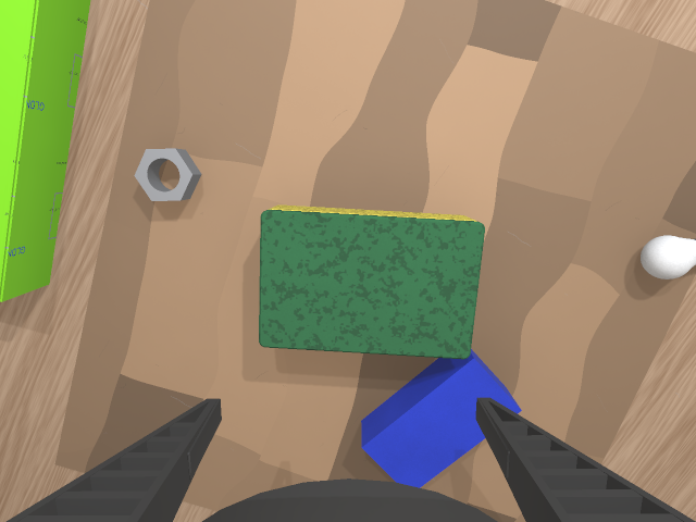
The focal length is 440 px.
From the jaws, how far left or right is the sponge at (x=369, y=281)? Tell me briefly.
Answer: 1 cm to the right or so.
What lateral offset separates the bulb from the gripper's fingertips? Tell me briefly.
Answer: 16 cm to the right.
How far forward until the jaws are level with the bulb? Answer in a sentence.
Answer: It's 8 cm.
